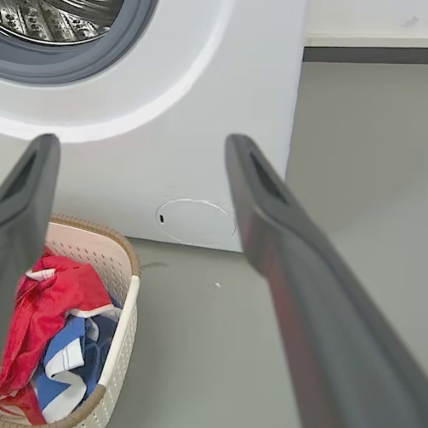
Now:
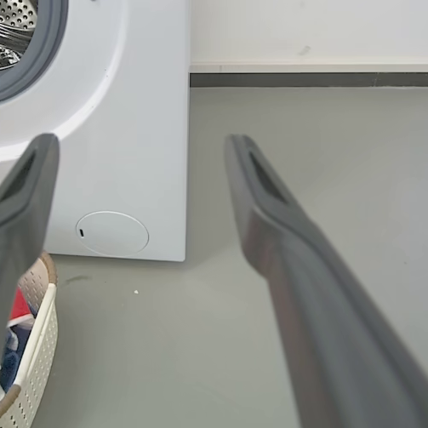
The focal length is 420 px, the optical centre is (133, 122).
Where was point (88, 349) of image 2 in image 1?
[167, 342]
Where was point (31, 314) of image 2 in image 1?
[113, 304]
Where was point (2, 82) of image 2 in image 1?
[87, 57]
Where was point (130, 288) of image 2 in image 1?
[211, 279]
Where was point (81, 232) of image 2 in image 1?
[161, 218]
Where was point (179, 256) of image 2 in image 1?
hidden
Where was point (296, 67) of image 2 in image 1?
[398, 41]
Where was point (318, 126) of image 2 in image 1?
[423, 109]
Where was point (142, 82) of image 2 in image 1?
[246, 61]
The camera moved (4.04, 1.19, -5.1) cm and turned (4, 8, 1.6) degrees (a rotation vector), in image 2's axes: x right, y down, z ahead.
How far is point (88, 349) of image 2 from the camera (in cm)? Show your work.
Same point in image 1: (167, 342)
Lens distortion: small
Without the rotation = (167, 342) rotated by (-4, -8, -1.6) degrees = (115, 380)
Shift in y = 380 - 349 = 31 px
Pixels from centre = 380 - 122 = 258 px
Depth = (focal length * move down - pixels from centre * move ahead) / shift = (420 * 1.19 - 258 * (-5.1)) / 31 = (499.8 - (-1315.8)) / 31 = 1815.6 / 31 = 58.6 cm
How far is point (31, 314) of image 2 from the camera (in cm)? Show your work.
Same point in image 1: (113, 304)
Lens distortion: small
Without the rotation = (113, 304) rotated by (-4, -8, -1.6) degrees = (58, 345)
Shift in y = 345 - 314 = 31 px
Pixels from centre = 345 - 122 = 223 px
Depth = (focal length * move down - pixels from centre * move ahead) / shift = (420 * 1.19 - 223 * (-5.1)) / 31 = (499.8 - (-1137.3)) / 31 = 1637.1 / 31 = 52.8 cm
